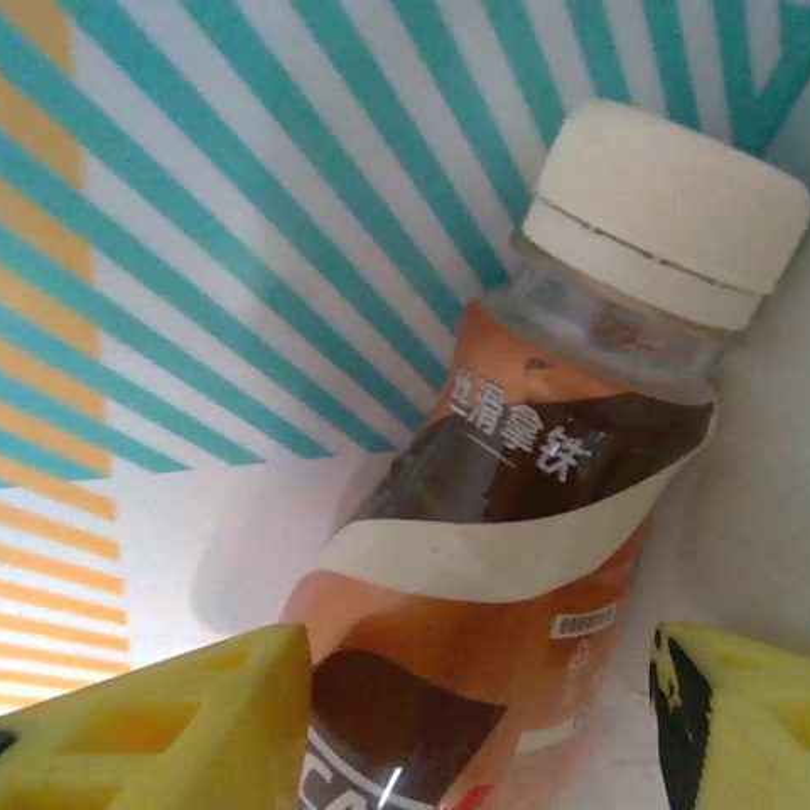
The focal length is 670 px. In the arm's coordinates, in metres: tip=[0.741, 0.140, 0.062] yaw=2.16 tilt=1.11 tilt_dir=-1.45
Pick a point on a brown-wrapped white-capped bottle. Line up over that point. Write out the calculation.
Brown-wrapped white-capped bottle: at (498, 557)
Where the gripper would land: (483, 657)
Error right in the picture: about 0.010 m
Error up in the picture: about 0.017 m
Picture right, in the arm's axes = (cos(yaw), sin(yaw)) = (cos(2.16), sin(2.16)) = (-0.556, 0.831)
Picture up, in the arm's axes = (-sin(yaw), cos(yaw)) = (-0.831, -0.556)
Move = error right * picture right + error up * picture up = 0.010 * (-0.556, 0.831) + 0.017 * (-0.831, -0.556) = (-0.020, -0.001) m
Target = tip + move = (0.741, 0.140) + (-0.020, -0.001) = (0.721, 0.139) m
Length of the move = sqrt((-0.020)^2 + (-0.001)^2) = 0.02002 m
Lined up before the move (within 0.02 m)? 0.02002 >= 0.02, so no
